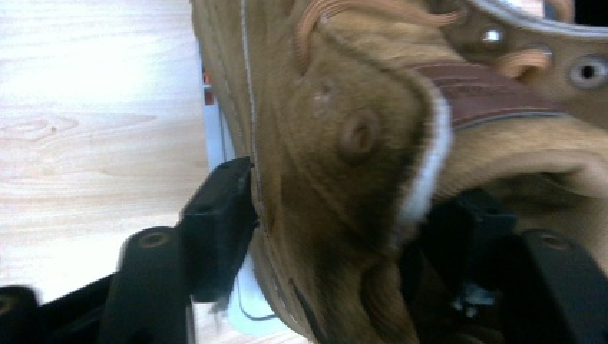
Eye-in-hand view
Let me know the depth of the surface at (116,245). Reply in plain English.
Maybe 32 cm.
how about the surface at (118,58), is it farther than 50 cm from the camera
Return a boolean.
False
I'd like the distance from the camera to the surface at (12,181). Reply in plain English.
The surface at (12,181) sits about 29 cm away.
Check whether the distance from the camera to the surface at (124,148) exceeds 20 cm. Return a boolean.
True
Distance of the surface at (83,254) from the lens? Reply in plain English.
Roughly 31 cm from the viewpoint.
